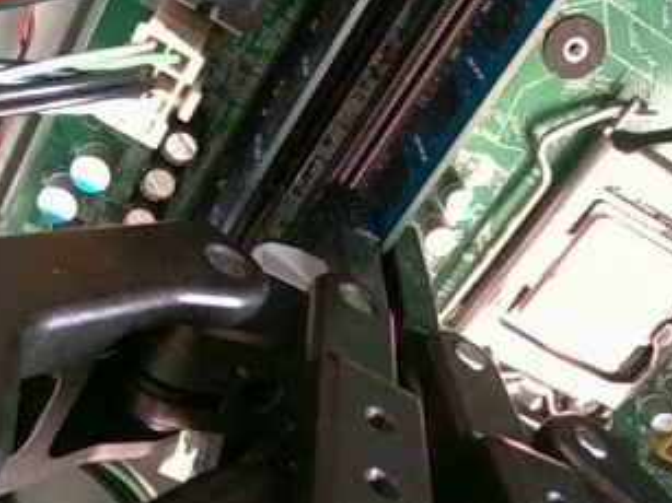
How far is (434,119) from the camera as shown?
0.16 m

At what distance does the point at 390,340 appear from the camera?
0.13 meters

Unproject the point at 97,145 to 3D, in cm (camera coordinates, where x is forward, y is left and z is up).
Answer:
(16.8, 4.6, 2.1)

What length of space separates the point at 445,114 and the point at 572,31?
0.03 meters

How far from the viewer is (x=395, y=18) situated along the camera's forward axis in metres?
0.16

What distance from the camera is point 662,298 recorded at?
0.19 metres

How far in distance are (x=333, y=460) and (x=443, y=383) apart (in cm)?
4.0

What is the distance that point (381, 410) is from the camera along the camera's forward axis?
0.328 feet

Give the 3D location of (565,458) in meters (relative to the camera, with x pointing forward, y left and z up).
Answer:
(0.118, -0.031, -0.028)

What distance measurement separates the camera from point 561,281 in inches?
7.33

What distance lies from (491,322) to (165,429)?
3.78 inches

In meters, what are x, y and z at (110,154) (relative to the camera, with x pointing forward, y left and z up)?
(0.168, 0.044, 0.019)

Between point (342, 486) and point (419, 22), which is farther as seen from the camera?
point (419, 22)

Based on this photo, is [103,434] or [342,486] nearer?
[342,486]

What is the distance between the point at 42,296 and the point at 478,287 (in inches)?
4.55

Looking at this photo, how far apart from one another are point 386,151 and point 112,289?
83mm

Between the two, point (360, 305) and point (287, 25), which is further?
point (287, 25)

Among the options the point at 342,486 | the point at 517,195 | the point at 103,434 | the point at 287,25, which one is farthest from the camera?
the point at 517,195

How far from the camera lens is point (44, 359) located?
0.09 meters

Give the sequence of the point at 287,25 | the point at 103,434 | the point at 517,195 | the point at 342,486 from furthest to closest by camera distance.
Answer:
the point at 517,195 > the point at 287,25 > the point at 103,434 > the point at 342,486

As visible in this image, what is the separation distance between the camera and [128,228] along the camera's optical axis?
0.11m

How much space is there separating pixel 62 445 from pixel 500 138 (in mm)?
107

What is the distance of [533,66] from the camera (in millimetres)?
169
